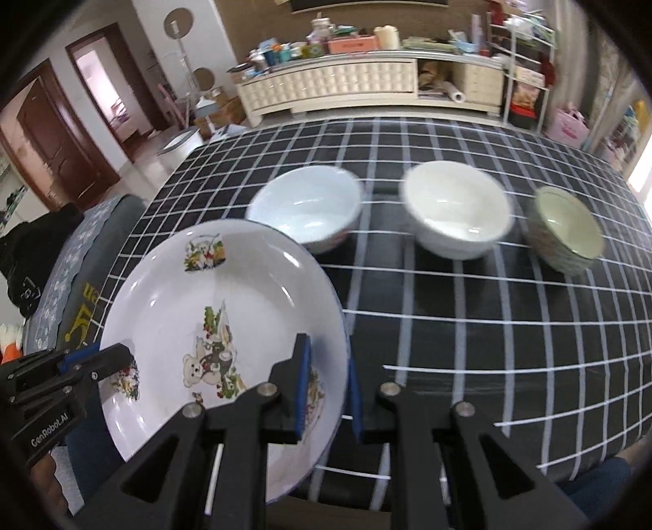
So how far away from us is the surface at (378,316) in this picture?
Approximately 20.7 centimetres
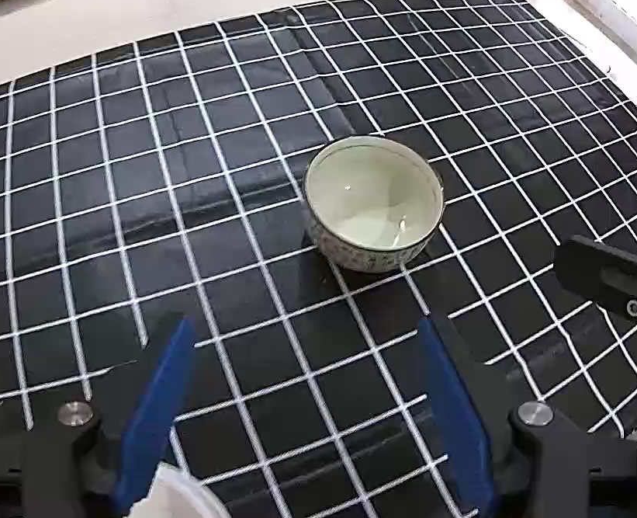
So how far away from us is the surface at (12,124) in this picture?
Approximately 40.2 centimetres
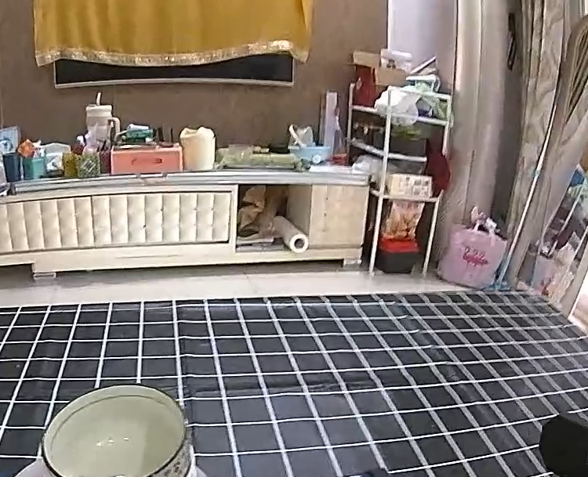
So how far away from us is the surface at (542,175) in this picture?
Approximately 217.0 centimetres
